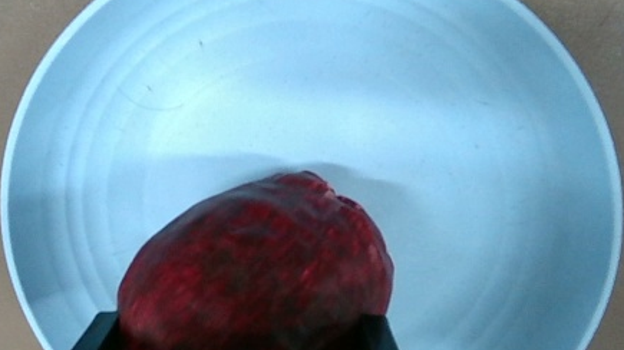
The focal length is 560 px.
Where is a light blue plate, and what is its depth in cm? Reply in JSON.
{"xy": [352, 56], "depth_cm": 17.9}
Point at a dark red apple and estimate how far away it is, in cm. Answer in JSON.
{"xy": [244, 299], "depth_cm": 12.7}
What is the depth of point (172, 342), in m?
0.125
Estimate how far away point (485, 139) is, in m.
0.182
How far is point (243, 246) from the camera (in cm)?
13.5
